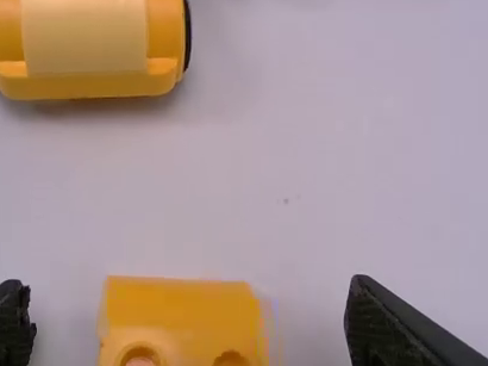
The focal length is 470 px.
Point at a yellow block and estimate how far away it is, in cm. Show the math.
Pixel: (185, 342)
Opposite edges: (100, 345), (267, 345)
Span in the image = 267 − 100 = 167 px
True span ≈ 3.1 cm
Depth = focal length × true span / span in the image = 470 × 3.1 / 167 = 8.7 cm
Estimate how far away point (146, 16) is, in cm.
12.6
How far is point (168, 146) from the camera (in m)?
0.142
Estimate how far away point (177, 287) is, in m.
0.097
